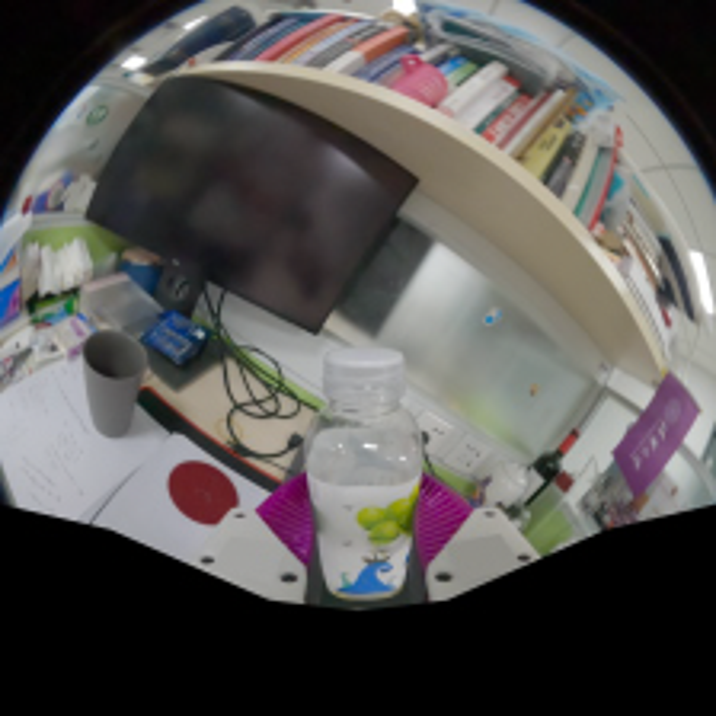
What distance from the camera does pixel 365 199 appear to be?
0.386 m

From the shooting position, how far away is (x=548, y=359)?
51.7 cm

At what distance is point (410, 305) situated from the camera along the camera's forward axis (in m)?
0.521

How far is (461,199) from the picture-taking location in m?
0.362

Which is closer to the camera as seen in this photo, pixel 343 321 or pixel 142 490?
pixel 142 490

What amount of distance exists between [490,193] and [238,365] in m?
0.537

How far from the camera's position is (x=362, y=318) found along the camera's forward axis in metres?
0.538

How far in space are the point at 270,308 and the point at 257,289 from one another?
0.039 metres

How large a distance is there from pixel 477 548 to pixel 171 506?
11.31 inches

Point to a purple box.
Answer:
(656, 433)

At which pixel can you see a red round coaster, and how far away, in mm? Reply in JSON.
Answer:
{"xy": [202, 490], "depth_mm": 251}

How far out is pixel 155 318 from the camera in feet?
1.283

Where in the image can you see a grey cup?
[116, 385]

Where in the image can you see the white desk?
(97, 474)

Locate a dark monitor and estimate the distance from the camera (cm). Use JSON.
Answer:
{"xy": [241, 199], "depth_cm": 35.1}

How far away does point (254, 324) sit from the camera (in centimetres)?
53.9

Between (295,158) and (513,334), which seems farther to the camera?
(513,334)

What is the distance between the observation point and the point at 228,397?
434 millimetres

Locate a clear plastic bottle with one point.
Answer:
(365, 474)

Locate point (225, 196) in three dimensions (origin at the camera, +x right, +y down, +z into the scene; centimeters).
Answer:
(-20.8, -24.7, 34.2)

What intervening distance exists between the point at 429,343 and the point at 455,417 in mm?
170

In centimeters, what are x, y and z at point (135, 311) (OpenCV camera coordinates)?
(-37.3, -7.5, 34.6)

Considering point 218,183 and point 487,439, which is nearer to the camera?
point 218,183
